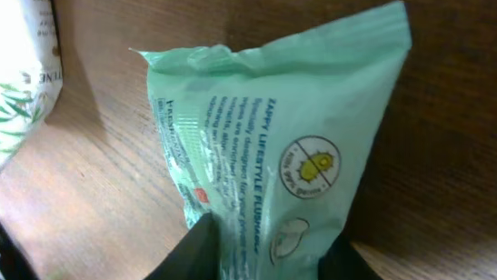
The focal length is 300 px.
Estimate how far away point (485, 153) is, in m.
0.068
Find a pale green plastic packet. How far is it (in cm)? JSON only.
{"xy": [275, 123], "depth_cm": 6.8}
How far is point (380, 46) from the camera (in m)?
0.073
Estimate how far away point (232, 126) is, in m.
0.072
